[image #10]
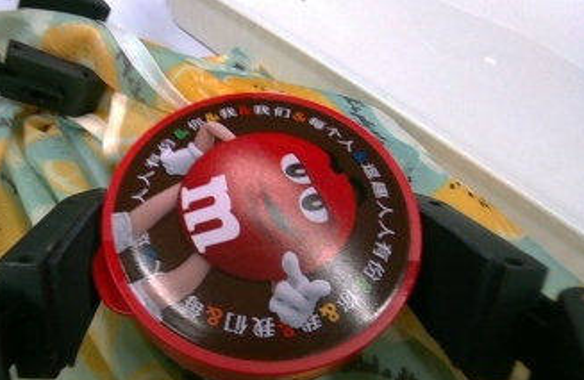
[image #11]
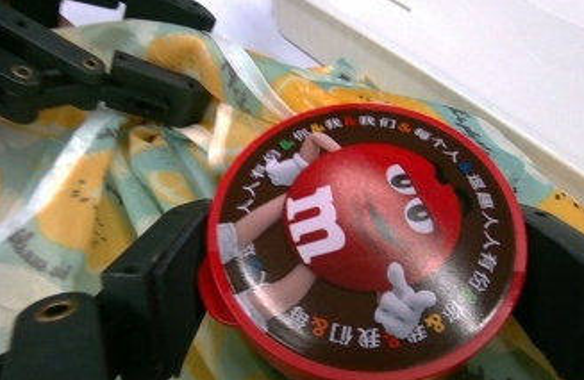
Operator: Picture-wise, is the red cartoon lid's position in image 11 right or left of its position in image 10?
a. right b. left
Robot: a
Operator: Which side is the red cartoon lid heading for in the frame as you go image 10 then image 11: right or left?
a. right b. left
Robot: a
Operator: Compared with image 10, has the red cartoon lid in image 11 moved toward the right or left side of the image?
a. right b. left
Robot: a
